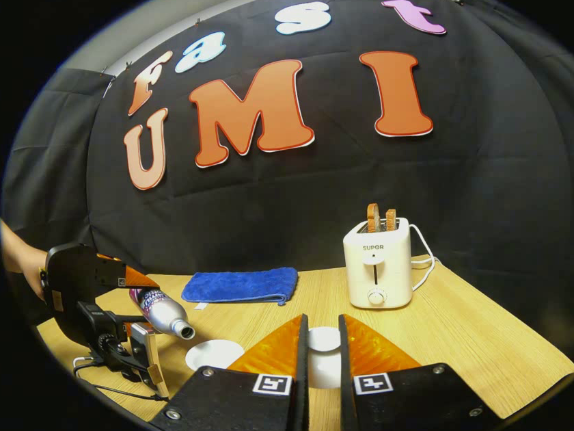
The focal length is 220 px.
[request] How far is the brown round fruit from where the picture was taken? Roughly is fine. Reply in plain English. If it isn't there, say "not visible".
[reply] not visible
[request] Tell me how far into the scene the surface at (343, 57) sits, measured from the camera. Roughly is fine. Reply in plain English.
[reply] From the lens, the surface at (343, 57) is about 43 centimeters away.
